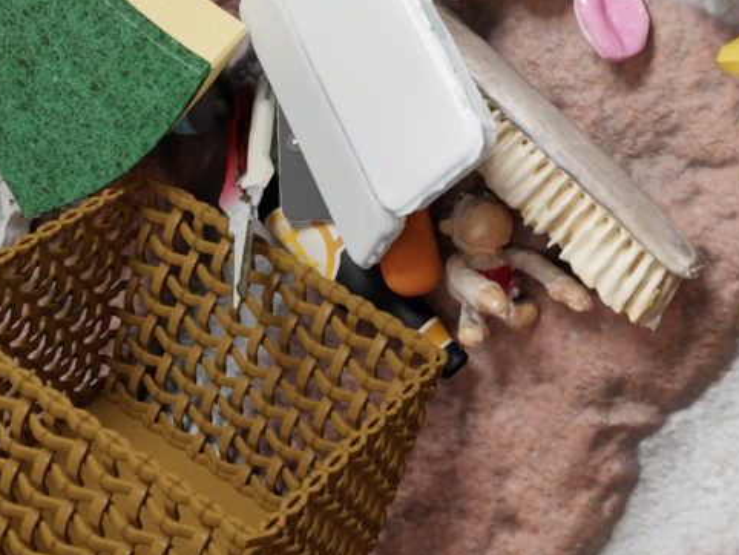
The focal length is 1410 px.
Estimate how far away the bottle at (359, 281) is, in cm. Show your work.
Edges: (273, 207), (465, 364)
Physical size ≈ 16.5 cm
Size in pixels = √((465 − 273)² + (364 − 207)²) = 248 px
Depth = focal length × physical size / size in pixels = 1410 × 16.5 / 248 = 93.8 cm
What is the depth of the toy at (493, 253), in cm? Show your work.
Edges: (480, 193), (523, 329)
Physical size ≈ 9.1 cm
Size in pixels = √((523 − 480)² + (329 − 193)²) = 143 px
Depth = focal length × physical size / size in pixels = 1410 × 9.1 / 143 = 89.7 cm
